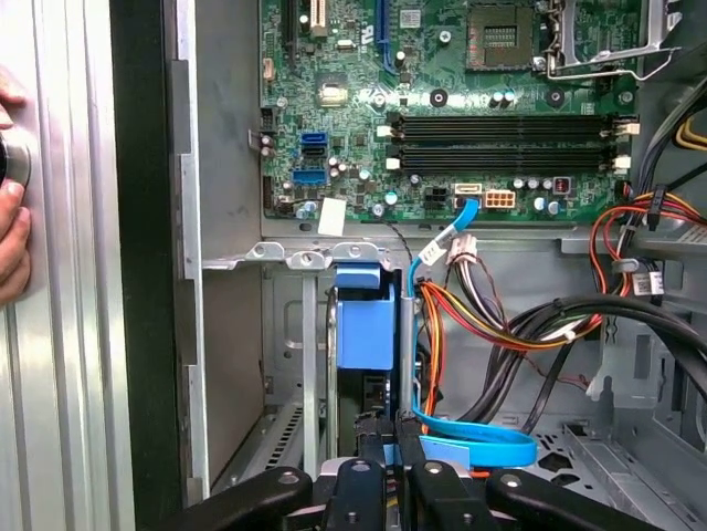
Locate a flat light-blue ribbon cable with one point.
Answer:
[475,447]

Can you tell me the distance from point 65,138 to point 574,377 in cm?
42.0

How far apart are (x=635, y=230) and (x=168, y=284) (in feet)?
0.89

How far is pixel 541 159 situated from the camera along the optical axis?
11.08 inches

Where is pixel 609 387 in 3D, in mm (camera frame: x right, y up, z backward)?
(153, -70, -259)

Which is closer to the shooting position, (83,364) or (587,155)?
(587,155)

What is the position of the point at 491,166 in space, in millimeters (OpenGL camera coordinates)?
(90, 68, -285)

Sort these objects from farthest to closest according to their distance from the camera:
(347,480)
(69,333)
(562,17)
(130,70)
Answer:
1. (69,333)
2. (562,17)
3. (130,70)
4. (347,480)

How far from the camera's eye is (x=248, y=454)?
25.7 centimetres

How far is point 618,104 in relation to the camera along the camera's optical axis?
10.96 inches

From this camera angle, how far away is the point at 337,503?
94mm

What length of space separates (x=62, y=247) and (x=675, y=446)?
43.4 centimetres

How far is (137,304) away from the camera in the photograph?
15.4cm

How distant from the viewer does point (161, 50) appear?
145 millimetres

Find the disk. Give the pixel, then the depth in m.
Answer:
(363, 321), 0.165 m

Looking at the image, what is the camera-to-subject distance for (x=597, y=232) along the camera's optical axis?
0.29 m

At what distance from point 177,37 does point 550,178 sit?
0.760 feet

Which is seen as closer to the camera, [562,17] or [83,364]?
[562,17]

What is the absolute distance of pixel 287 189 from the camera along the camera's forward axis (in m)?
0.30
